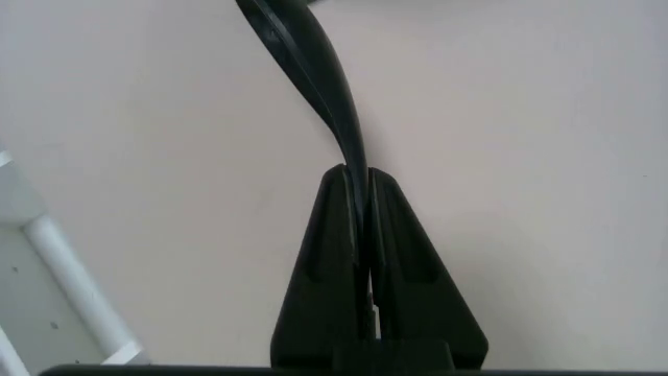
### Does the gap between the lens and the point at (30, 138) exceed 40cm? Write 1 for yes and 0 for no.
0

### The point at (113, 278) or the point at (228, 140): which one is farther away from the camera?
The point at (228, 140).

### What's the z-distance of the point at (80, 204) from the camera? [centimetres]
~18.8cm.

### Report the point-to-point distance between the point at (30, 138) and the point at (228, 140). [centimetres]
~11.0cm.

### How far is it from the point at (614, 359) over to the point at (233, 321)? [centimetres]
~22.8cm.

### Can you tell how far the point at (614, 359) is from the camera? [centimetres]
~20.5cm.

